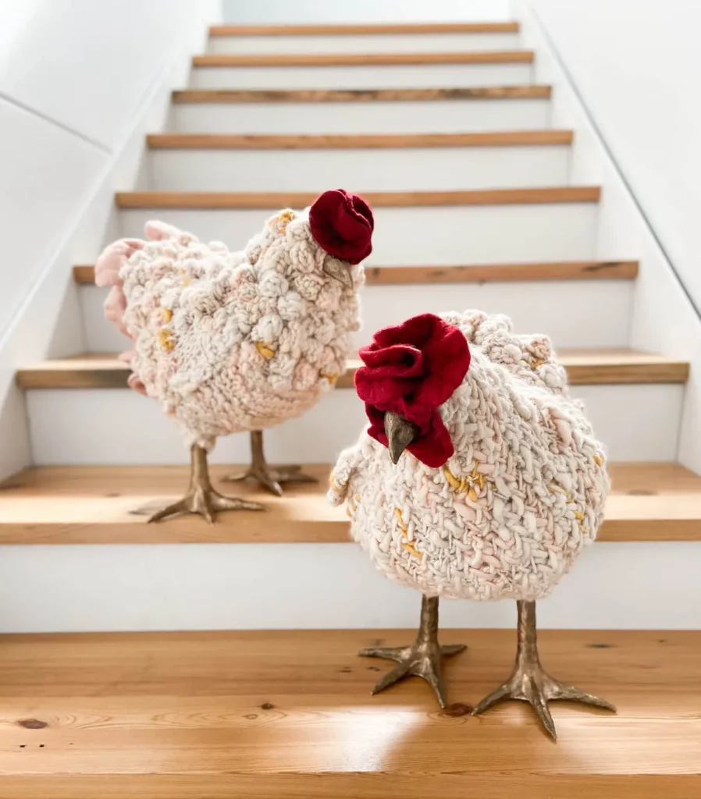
> Is the distance from the camera to the metal bird foot at (535, 678) smaller than the distance from the camera to the red felt comb at (413, 380)?
no
> Is the white stair riser at (300, 437) or the knitted chicken sculpture at (472, 484) the nearer one? Use a full sentence.
Between the white stair riser at (300, 437) and the knitted chicken sculpture at (472, 484), the one that comes first in depth is the knitted chicken sculpture.
> What's the z-distance of the stair nosing at (464, 271) from the camera? Use a full sentence.
The camera is separated from the stair nosing at (464, 271) by 144.7 centimeters.
